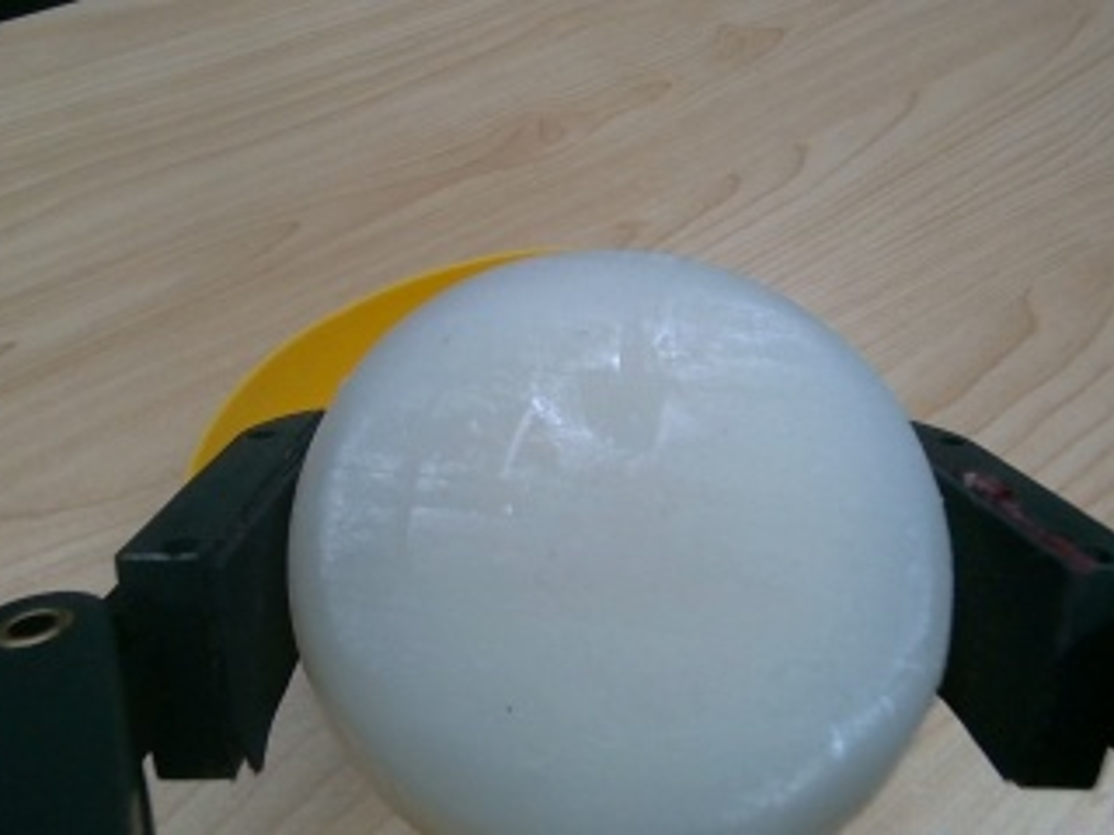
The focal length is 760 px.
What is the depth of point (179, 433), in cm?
22.4
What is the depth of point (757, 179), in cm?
28.5
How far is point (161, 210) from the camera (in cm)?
26.9
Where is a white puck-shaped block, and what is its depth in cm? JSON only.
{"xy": [617, 568], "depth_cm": 6.8}
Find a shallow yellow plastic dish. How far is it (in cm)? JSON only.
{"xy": [301, 374], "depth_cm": 18.1}
